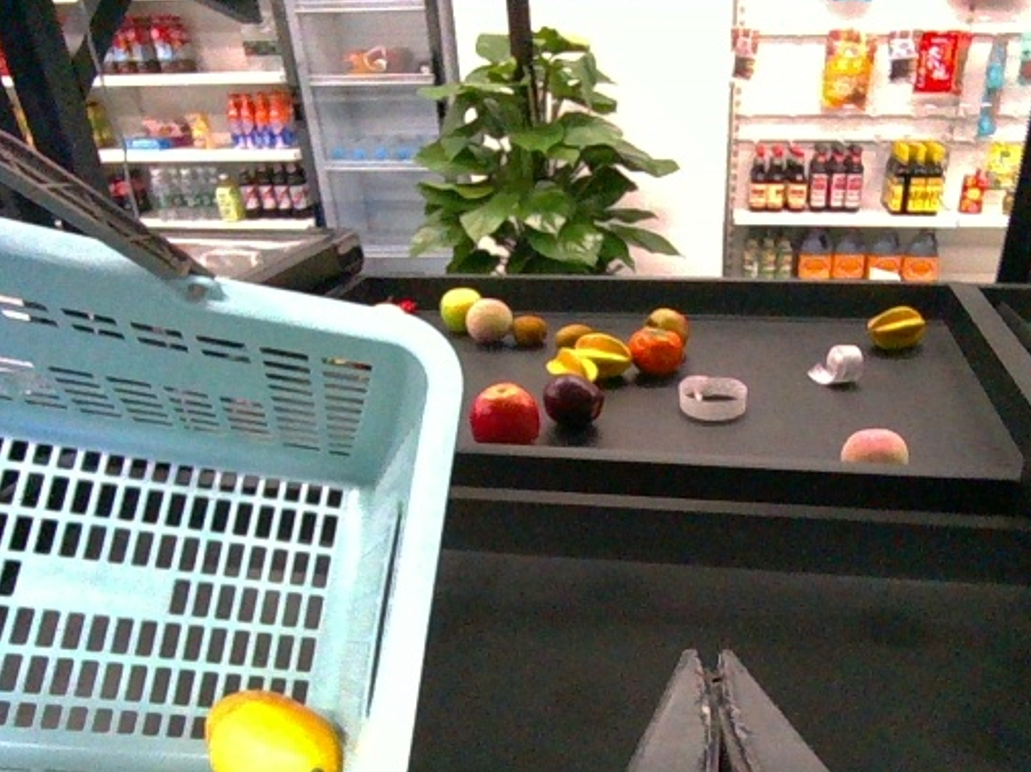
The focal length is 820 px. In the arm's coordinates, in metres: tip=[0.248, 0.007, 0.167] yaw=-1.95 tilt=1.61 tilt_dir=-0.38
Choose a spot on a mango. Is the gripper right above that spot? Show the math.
Mango: at (274, 752)
Spot straight below the gripper: (684, 670)
Offset right in the image ≈ -0.200 m
Offset up in the image ≈ 0.238 m, ignoring height (the point only appears below the landing spot because of the viewpoint)
Image right, in the arm's axes = (cos(yaw), sin(yaw)) = (cos(-1.95), sin(-1.95)) = (-0.370, -0.929)
Image up, in the arm's axes = (-sin(yaw), cos(yaw)) = (0.929, -0.370)
Move = offset right × image right + offset up × image up = -0.200 × (-0.370, -0.929) + 0.238 × (0.929, -0.370) = (0.295, 0.098) m
New position = tip + move = (0.248, 0.007) + (0.295, 0.098) = (0.543, 0.105) m
Length of the move = √(0.295² + 0.098²) = 0.311 m
Lined up (within 0.02 m)? 0.311 ≥ 0.02, so no
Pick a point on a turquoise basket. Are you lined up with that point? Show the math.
Turquoise basket: at (409, 601)
Spot straight below the gripper: (684, 670)
Offset right in the image ≈ -0.109 m
Offset up in the image ≈ 0.229 m
Image right, in the arm's axes = (cos(yaw), sin(yaw)) = (cos(-1.95), sin(-1.95)) = (-0.370, -0.929)
Image up, in the arm's axes = (-sin(yaw), cos(yaw)) = (0.929, -0.370)
Move = offset right × image right + offset up × image up = -0.109 × (-0.370, -0.929) + 0.229 × (0.929, -0.370) = (0.253, 0.017) m
New position = tip + move = (0.248, 0.007) + (0.253, 0.017) = (0.501, 0.024) m
Length of the move = √(0.253² + 0.017²) = 0.254 m
Lined up (within 0.02 m)? 0.254 ≥ 0.02, so no
